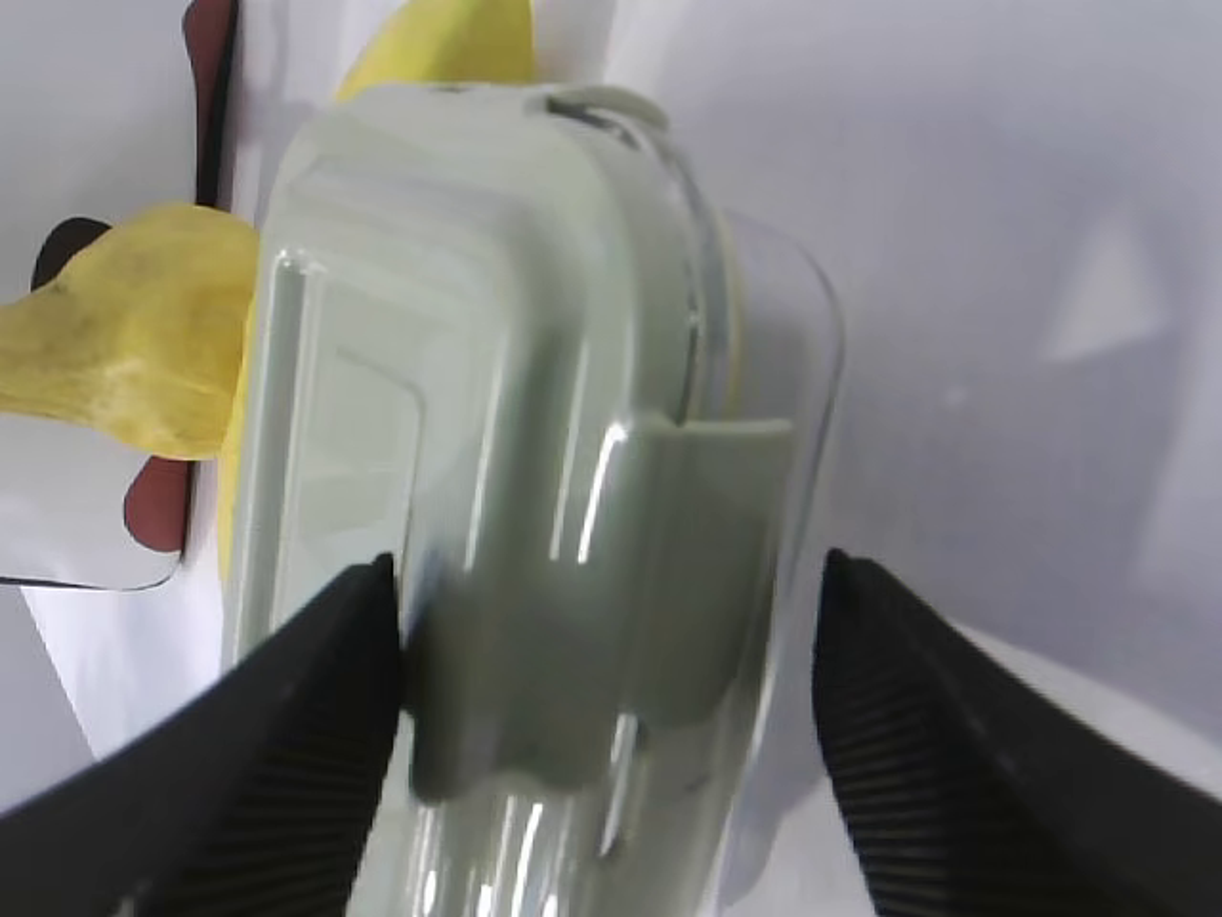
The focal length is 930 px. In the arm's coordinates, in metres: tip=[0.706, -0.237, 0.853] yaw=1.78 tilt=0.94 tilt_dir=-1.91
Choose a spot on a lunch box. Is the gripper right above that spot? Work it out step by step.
Lunch box: pixel (516, 384)
Going straight down, the gripper lands at: (606, 620)
Gap right in the image ≈ 0.017 m (as if seen from straight overhead; perspective puts the point's pixel left of the landing spot)
Gap up in the image ≈ 0.029 m
Image right, in the arm's axes = (cos(yaw), sin(yaw)) = (cos(1.78), sin(1.78)) = (-0.208, 0.978)
Image up, in the arm's axes = (-sin(yaw), cos(yaw)) = (-0.978, -0.208)
Move = gap right * image right + gap up * image up = 0.017 * (-0.208, 0.978) + 0.029 * (-0.978, -0.208) = (-0.032, 0.011) m
Target = tip + move = (0.706, -0.237) + (-0.032, 0.011) = (0.674, -0.226) m
Length of the move = sqrt((-0.032)^2 + 0.011^2) = 0.034 m
Lined up (within 0.02 m)? 0.034 >= 0.02, so no
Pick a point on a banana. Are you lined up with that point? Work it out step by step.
Banana: pixel (443, 39)
Going straight down, the gripper lands at: (606, 620)
Gap right in the image ≈ -0.062 m
Gap up in the image ≈ 0.098 m
Image right, in the arm's axes = (cos(yaw), sin(yaw)) = (cos(1.78), sin(1.78)) = (-0.208, 0.978)
Image up, in the arm's axes = (-sin(yaw), cos(yaw)) = (-0.978, -0.208)
Move = gap right * image right + gap up * image up = -0.062 * (-0.208, 0.978) + 0.098 * (-0.978, -0.208) = (-0.083, -0.081) m
Target = tip + move = (0.706, -0.237) + (-0.083, -0.081) = (0.623, -0.318) m
Length of the move = sqrt((-0.083)^2 + (-0.081)^2) = 0.116 m
Lined up (within 0.02 m)? 0.116 >= 0.02, so no
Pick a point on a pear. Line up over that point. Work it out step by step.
Pear: pixel (134, 335)
Going straight down, the gripper lands at: (606, 620)
Gap right in the image ≈ -0.174 m
Gap up in the image ≈ 0.050 m
Image right, in the arm's axes = (cos(yaw), sin(yaw)) = (cos(1.78), sin(1.78)) = (-0.208, 0.978)
Image up, in the arm's axes = (-sin(yaw), cos(yaw)) = (-0.978, -0.208)
Move = gap right * image right + gap up * image up = -0.174 * (-0.208, 0.978) + 0.050 * (-0.978, -0.208) = (-0.013, -0.181) m
Target = tip + move = (0.706, -0.237) + (-0.013, -0.181) = (0.693, -0.418) m
Length of the move = sqrt((-0.013)^2 + (-0.181)^2) = 0.181 m
Lined up before the move (within 0.02 m)? 0.181 >= 0.02, so no
